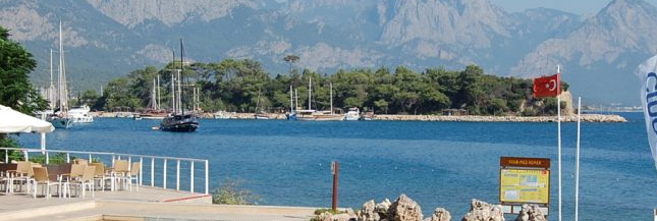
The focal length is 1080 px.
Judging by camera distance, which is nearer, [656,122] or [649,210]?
[656,122]

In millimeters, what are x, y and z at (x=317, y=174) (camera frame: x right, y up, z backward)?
(-560, -3203, -53932)

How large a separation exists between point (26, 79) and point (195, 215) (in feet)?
56.1

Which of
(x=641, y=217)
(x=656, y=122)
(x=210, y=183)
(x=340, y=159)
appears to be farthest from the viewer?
(x=340, y=159)

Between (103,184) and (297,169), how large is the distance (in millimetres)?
34350

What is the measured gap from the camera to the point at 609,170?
61.6 meters

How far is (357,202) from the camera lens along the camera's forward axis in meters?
38.8

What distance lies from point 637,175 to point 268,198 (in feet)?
85.3

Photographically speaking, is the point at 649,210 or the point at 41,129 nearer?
the point at 41,129

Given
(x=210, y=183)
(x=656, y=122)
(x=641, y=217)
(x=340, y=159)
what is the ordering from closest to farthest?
(x=656, y=122), (x=641, y=217), (x=210, y=183), (x=340, y=159)

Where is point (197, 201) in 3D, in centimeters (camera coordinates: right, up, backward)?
(-274, -189, -2247)

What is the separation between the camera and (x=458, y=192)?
145 ft

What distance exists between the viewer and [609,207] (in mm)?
38849

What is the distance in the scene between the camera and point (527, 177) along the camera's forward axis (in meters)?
19.2

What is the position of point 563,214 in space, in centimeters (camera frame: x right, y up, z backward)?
(767, -339, -3527)

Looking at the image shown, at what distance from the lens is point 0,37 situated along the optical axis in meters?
34.2

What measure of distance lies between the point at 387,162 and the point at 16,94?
120ft

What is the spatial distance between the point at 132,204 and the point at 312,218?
12.2 ft

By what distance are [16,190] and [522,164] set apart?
34.8 feet

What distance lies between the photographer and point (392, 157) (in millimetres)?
73792

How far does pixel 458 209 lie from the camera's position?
3565 cm

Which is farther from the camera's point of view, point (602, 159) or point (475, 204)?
point (602, 159)

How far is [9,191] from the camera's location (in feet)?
73.0
